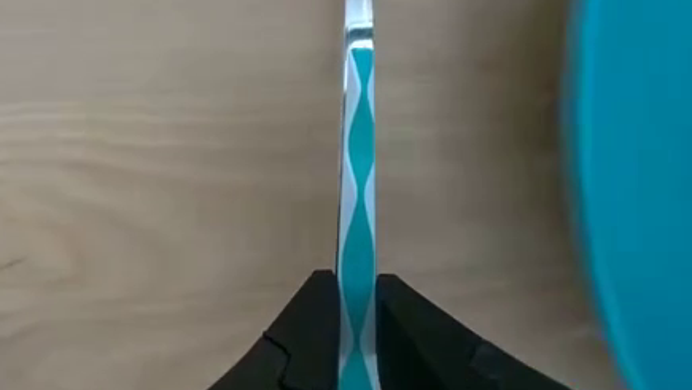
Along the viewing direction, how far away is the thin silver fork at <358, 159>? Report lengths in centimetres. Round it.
11
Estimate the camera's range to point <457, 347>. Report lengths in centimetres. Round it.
7
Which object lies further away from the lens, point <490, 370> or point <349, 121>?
point <349, 121>
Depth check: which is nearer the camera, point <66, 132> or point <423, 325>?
point <423, 325>
